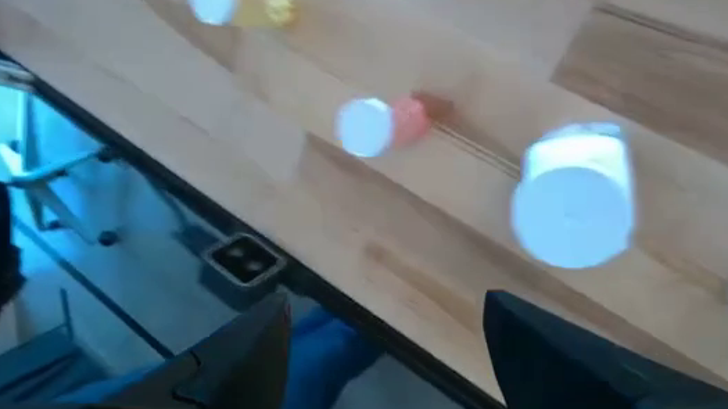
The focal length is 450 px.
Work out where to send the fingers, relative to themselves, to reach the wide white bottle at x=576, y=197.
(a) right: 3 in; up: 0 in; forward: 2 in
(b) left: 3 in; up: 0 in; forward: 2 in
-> (a)
